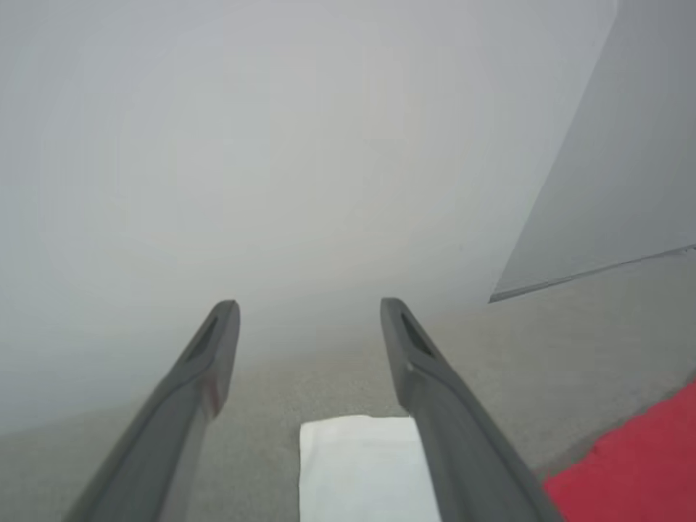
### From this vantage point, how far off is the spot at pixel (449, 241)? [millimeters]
517 millimeters

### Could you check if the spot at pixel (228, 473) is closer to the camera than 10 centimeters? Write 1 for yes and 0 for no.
0

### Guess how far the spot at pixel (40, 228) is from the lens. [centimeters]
31.2 centimeters

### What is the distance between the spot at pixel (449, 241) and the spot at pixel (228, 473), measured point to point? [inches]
15.5 inches

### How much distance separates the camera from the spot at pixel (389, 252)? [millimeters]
485 millimeters

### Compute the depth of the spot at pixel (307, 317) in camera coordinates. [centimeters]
50.2 centimeters

